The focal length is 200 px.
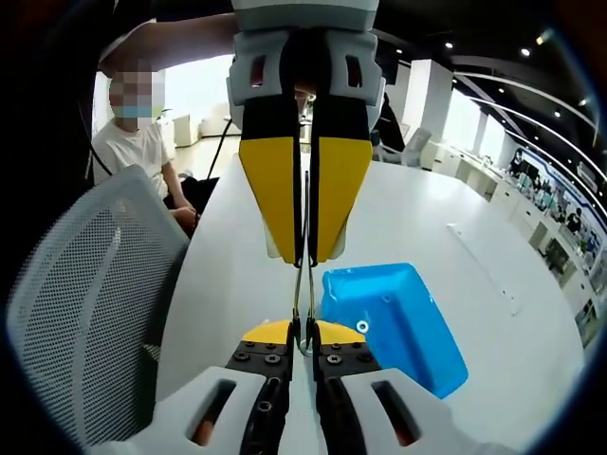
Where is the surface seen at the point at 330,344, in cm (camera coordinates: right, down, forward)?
(1.1, 5.1, 8.0)

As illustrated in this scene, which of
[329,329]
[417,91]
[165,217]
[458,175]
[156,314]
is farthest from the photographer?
[417,91]

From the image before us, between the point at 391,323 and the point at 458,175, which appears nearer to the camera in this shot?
the point at 391,323

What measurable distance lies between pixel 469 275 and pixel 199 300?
458 mm

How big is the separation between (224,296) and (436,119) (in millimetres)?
4440

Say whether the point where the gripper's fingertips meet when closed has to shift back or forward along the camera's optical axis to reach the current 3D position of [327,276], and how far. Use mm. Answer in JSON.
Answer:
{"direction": "forward", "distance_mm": 76}

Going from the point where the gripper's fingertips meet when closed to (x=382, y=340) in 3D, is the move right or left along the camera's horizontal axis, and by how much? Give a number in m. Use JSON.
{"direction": "right", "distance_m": 0.083}

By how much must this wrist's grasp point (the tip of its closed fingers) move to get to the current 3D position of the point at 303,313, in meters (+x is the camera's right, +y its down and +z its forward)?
(-0.007, 0.033, 0.095)

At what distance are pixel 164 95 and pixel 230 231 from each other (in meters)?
4.735

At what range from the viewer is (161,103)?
2748 mm

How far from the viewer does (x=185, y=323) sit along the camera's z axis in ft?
0.597

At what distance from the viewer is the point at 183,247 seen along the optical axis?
0.930ft

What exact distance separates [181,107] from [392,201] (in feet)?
15.013

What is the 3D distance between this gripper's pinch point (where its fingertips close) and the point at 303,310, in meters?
0.103

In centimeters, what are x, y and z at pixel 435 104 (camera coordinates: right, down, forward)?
(251.6, -248.0, 272.2)

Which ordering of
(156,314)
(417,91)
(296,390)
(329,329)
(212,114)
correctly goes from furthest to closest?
1. (212,114)
2. (417,91)
3. (156,314)
4. (296,390)
5. (329,329)

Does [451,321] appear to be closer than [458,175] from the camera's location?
Yes

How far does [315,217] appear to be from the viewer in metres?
0.071

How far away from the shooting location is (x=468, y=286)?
0.883 ft

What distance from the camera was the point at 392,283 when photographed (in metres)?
0.238

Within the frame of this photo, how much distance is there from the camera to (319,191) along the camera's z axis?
0.069 meters

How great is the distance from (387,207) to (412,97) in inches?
163.27

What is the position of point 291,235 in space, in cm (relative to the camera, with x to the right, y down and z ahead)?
(-0.5, 0.1, 7.0)

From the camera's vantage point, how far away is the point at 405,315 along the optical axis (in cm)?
21.8

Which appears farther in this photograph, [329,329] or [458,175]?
[458,175]

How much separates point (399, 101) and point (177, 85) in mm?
4661

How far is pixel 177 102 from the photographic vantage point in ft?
9.550
